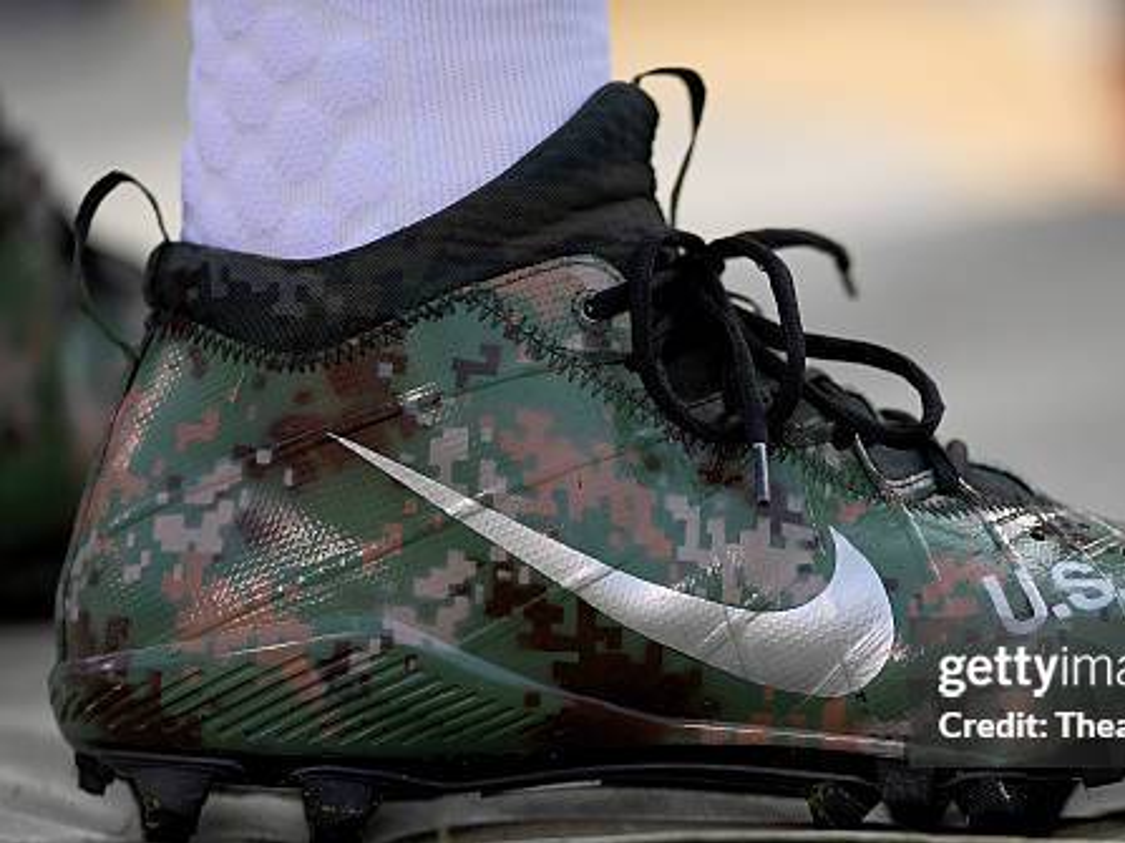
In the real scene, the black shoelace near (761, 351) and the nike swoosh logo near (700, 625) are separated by 0.070 meters, point to point.
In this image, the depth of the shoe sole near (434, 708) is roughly 0.795 meters.
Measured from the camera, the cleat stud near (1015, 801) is 0.798 meters away.
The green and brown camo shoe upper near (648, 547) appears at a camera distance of 0.797 meters.
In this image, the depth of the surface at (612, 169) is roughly 0.830 meters.
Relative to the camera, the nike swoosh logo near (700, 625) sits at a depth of 0.796 meters.
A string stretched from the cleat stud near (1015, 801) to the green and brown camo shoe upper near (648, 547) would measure 0.097 meters.
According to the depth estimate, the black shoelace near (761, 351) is 0.828 meters from the camera.
